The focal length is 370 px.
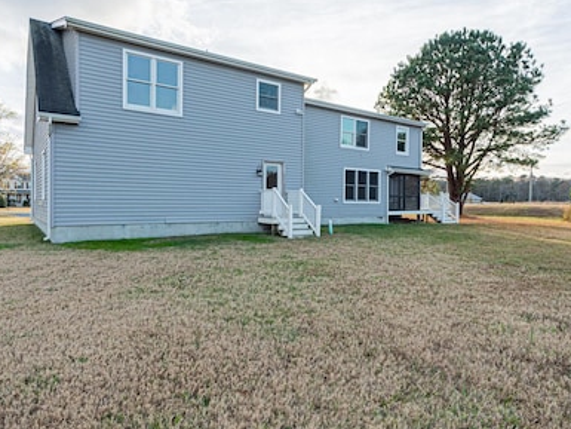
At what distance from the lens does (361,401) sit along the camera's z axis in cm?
239

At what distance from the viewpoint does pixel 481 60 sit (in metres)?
23.5

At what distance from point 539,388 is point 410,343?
97cm

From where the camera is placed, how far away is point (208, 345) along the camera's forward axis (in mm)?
3210

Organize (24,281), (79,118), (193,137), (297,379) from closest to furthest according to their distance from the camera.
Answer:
(297,379)
(24,281)
(79,118)
(193,137)

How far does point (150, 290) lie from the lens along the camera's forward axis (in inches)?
198

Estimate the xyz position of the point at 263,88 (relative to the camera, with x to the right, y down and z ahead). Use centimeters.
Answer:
(-81, -438, 1273)

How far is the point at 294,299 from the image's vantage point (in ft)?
15.6

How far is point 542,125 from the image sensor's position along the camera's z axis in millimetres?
24066

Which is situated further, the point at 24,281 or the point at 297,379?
the point at 24,281

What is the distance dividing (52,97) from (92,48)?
5.52 ft

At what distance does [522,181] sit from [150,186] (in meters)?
72.5

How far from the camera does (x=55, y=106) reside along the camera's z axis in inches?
350

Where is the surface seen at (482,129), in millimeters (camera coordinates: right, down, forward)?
(12691, -5462, 24493)

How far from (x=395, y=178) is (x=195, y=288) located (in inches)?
624

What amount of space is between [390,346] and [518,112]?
25854 millimetres

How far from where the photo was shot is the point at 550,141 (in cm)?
2428

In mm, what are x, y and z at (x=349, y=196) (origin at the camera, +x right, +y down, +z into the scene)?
(2839, -796, 16845)

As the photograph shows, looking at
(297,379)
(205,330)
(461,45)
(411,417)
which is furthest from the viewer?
(461,45)

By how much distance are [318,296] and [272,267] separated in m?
1.87

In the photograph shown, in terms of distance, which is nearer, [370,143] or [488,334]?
[488,334]

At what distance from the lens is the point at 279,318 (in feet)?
13.2
